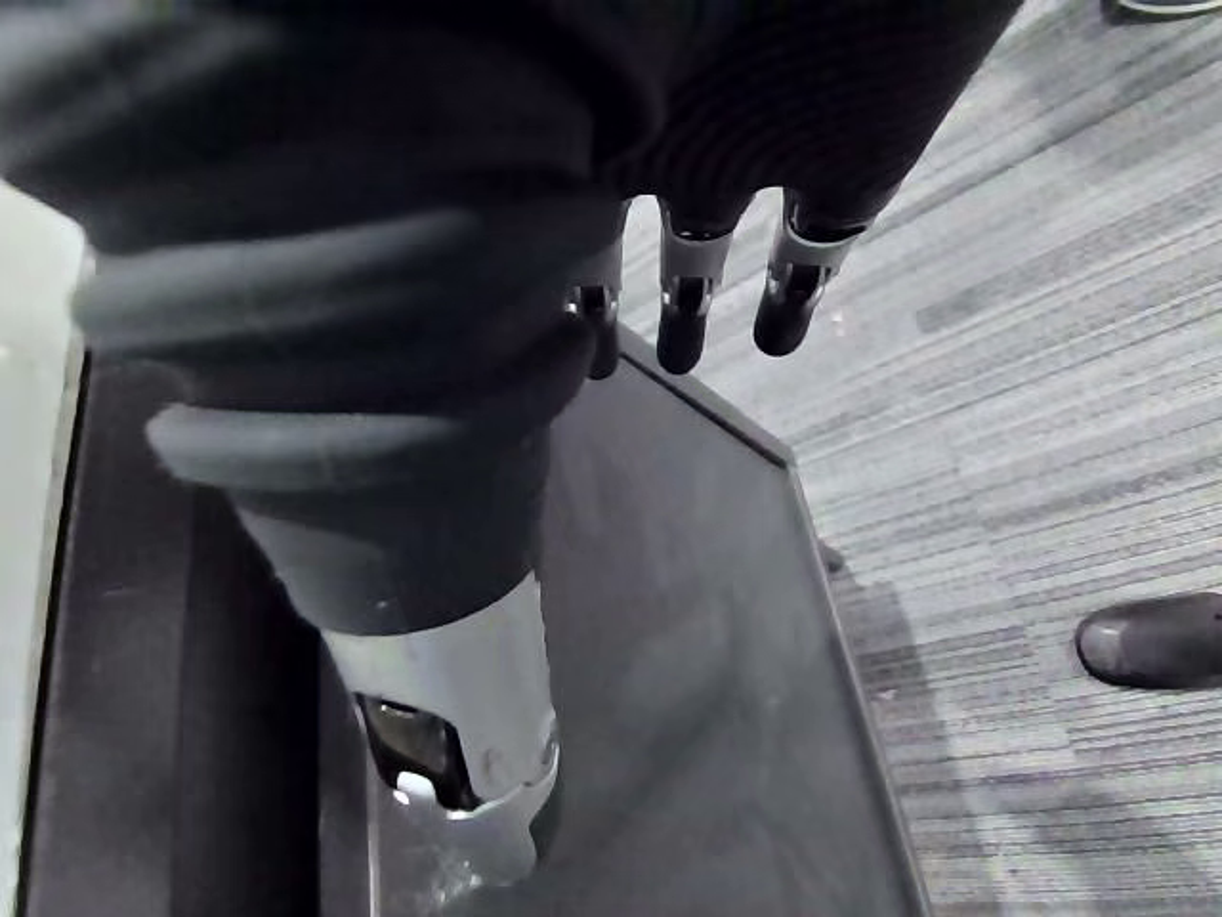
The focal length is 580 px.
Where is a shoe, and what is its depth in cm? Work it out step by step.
Pixel: (1146, 640)
Opposite edges: (1147, 598), (1147, 688)
Span in pixels = 688 − 598 = 90 px
Real span ≈ 7.2 cm
Depth = focal length × real span ÷ span in pixels = 580 × 7.2 ÷ 90 = 46.4 cm
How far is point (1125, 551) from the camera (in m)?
0.484
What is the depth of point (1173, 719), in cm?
44.5
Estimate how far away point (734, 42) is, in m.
0.052
